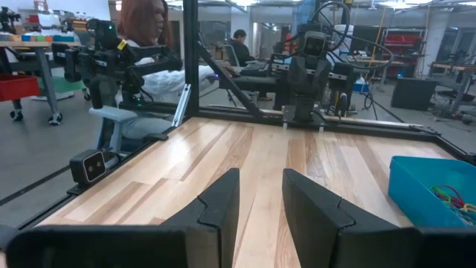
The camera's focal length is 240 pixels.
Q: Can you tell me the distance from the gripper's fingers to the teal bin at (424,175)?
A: That's about 44.9 centimetres.
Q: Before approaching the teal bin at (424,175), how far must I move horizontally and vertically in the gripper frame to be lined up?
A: It's 31.7 centimetres right and 15.7 centimetres down in the gripper's frame.
